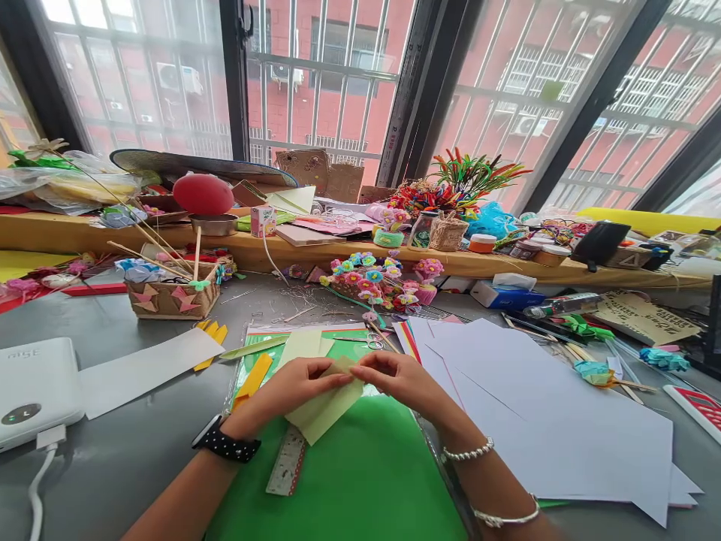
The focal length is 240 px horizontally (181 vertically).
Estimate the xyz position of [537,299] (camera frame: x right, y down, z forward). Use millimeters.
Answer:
(459, 101, 639)

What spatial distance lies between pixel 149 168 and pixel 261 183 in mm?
358

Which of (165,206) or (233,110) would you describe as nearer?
(165,206)

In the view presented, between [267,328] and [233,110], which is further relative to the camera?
[233,110]

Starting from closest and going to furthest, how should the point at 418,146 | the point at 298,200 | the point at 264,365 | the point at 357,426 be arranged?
the point at 357,426, the point at 264,365, the point at 298,200, the point at 418,146

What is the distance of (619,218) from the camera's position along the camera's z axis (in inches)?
44.52

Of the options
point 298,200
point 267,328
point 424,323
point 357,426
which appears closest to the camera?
point 357,426

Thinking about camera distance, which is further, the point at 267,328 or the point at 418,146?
the point at 418,146

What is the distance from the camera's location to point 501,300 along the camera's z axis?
0.611 m

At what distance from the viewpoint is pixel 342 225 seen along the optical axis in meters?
0.719

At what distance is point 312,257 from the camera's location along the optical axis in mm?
571

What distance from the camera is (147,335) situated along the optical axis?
1.173 feet

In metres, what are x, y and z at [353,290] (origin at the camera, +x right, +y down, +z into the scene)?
(-0.017, 0.058, 0.539)

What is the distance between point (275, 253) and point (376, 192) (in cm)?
60.3

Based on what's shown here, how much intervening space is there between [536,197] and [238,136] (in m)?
1.406

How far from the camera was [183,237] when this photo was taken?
0.515 metres

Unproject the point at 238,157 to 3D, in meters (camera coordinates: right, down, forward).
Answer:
(-0.510, -0.634, 0.964)

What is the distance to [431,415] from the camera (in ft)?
0.765

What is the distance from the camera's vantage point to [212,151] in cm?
100.9

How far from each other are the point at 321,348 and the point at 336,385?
0.116 metres

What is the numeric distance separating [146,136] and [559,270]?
66.80 inches

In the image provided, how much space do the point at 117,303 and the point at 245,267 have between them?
0.868 feet

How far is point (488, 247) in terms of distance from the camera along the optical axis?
654mm
